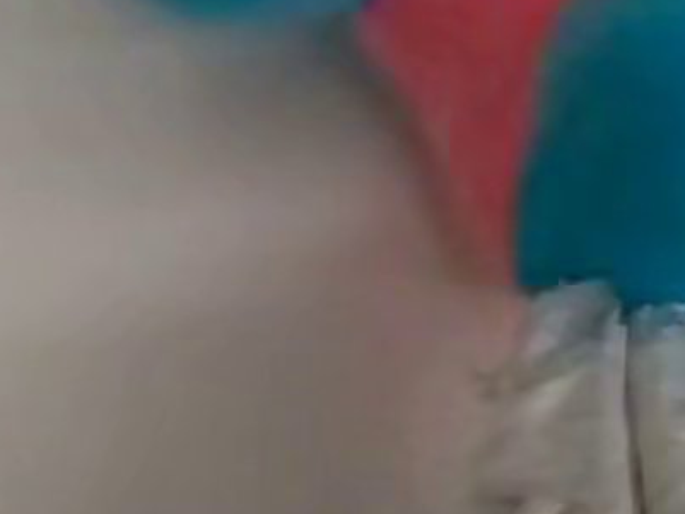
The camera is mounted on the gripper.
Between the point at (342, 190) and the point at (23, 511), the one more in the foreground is the point at (23, 511).
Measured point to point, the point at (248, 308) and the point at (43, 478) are four centimetres apart.
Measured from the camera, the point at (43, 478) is eighteen centimetres away.
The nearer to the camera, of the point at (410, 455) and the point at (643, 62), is the point at (643, 62).
